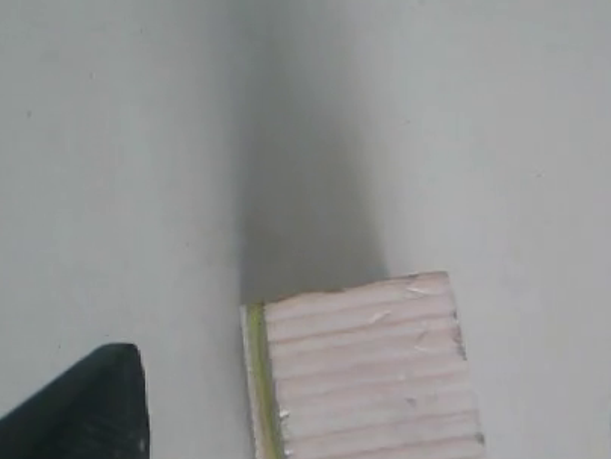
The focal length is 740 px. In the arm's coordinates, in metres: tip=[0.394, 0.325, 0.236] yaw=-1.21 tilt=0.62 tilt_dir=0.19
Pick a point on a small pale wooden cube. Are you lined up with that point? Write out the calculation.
Small pale wooden cube: at (363, 397)
Going straight down, the gripper lands at: (339, 387)
Error right in the image ≈ 0.006 m
Error up in the image ≈ -0.002 m
Image right, in the arm's axes = (cos(yaw), sin(yaw)) = (cos(-1.21), sin(-1.21)) = (0.353, -0.936)
Image up, in the arm's axes = (-sin(yaw), cos(yaw)) = (0.936, 0.353)
Move = error right × image right + error up × image up = 0.006 × (0.353, -0.936) + (-0.002) × (0.936, 0.353) = (0.000, -0.006) m
Goal = tip + move = (0.394, 0.325) + (0.000, -0.006) = (0.394, 0.319) m
Length of the move = √(0.000² + (-0.006)²) = 0.006 m
Lined up (within 0.02 m)? 0.006 < 0.02, so yes
